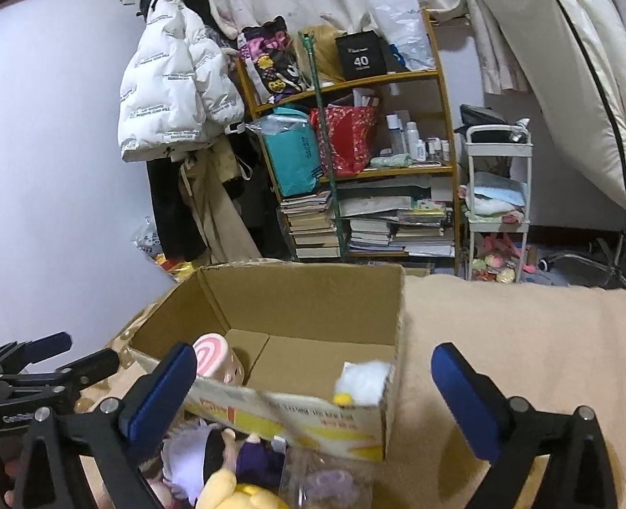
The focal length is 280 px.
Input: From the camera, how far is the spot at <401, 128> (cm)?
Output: Looks like 90 centimeters.
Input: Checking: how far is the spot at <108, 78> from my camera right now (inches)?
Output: That's 34 inches.
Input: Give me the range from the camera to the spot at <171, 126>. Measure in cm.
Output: Somewhere near 71 centimeters.
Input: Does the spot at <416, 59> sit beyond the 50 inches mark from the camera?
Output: No.
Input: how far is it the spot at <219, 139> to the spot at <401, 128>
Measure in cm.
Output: Around 71 centimeters, point to point.
